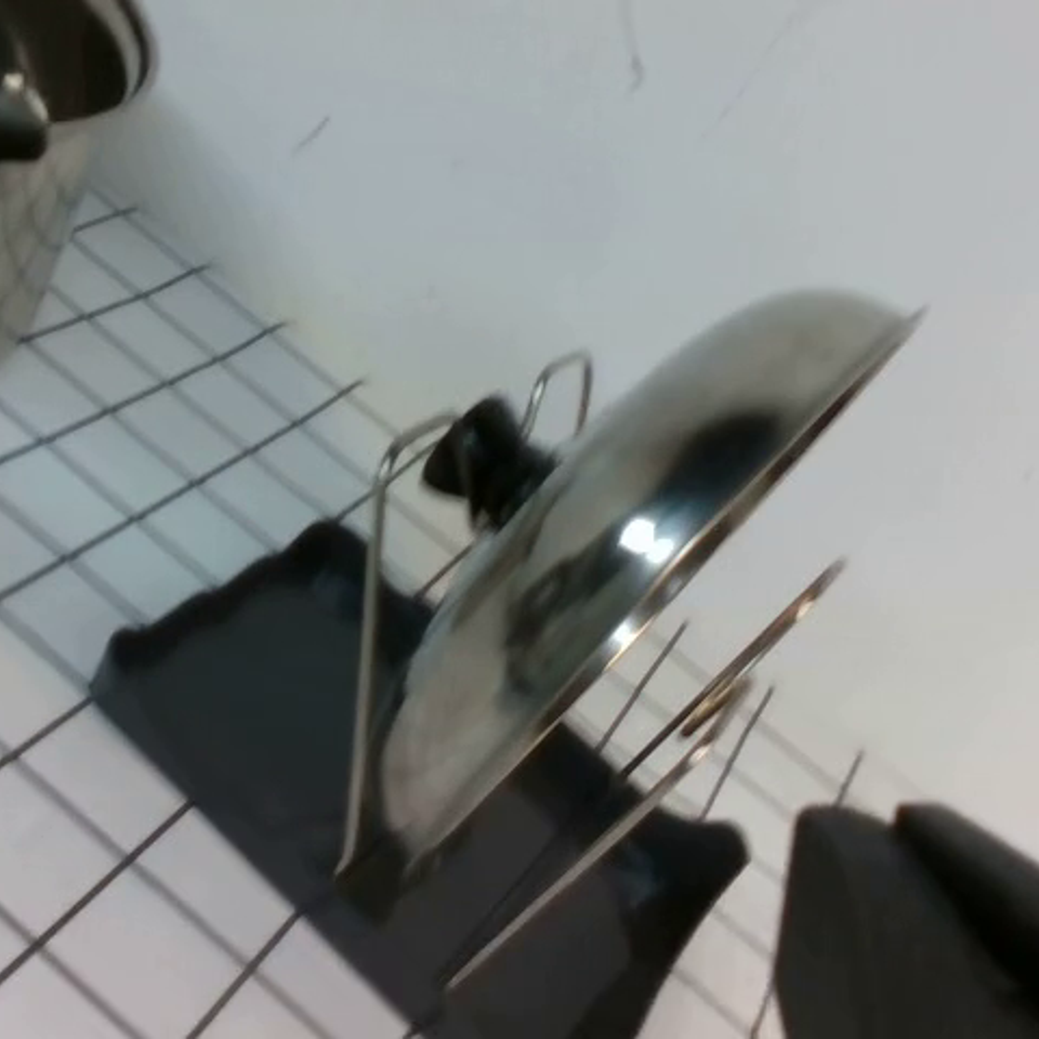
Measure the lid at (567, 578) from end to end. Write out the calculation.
True size ≈ 15.7 cm
Edges: (379, 782), (832, 293)
Size in pixels = √((832 − 379)² + (782 − 293)²) = 667 px
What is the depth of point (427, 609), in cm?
52.0
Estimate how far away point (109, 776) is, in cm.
41.8
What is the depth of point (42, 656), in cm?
44.3
